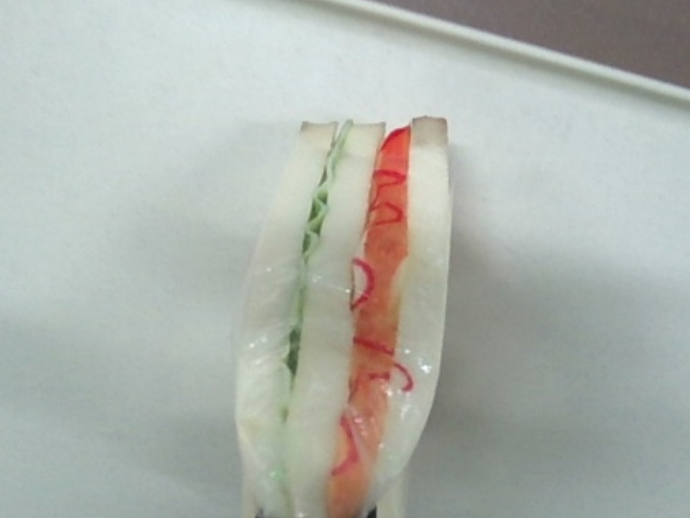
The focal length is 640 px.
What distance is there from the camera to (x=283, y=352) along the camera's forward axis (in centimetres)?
13.7

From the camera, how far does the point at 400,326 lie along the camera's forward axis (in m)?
0.140

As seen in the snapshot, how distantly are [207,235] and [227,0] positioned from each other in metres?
0.081

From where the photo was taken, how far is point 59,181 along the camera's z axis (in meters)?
0.239

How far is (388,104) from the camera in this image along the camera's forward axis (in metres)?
0.226

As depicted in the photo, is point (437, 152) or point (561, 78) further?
point (561, 78)

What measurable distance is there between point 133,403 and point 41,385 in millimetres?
37

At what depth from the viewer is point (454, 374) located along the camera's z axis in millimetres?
244

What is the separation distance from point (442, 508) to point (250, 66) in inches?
7.36

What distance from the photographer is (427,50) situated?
22.2 cm

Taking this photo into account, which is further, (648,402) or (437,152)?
(648,402)

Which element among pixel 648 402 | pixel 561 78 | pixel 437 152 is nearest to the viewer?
pixel 437 152

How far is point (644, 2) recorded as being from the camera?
8.45 inches

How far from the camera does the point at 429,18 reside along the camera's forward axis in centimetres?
21.7

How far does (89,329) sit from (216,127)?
9.3 cm

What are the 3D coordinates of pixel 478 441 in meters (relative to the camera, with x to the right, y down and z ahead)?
(0.054, 0.073, 0.249)

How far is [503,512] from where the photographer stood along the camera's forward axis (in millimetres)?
255

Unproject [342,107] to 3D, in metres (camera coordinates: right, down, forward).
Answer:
(-0.001, -0.053, 0.227)

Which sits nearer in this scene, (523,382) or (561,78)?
(561,78)

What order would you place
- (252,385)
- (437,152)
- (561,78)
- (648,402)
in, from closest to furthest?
(252,385) < (437,152) < (561,78) < (648,402)

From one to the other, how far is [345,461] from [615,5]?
179 millimetres

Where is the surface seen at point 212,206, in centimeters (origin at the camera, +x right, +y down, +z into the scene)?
(-4.8, -1.9, 23.8)

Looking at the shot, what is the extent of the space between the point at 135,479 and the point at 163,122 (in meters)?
0.145
